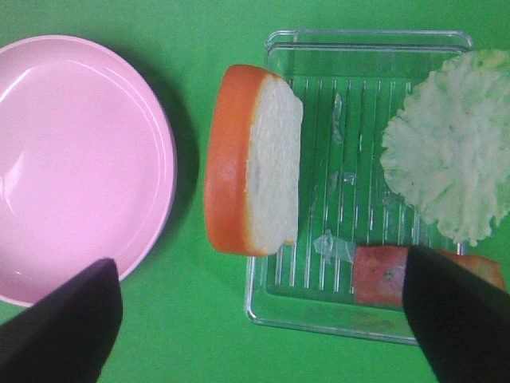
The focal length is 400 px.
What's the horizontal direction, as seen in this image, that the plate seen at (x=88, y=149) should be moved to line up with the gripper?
Right
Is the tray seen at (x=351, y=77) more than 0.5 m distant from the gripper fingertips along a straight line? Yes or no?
No
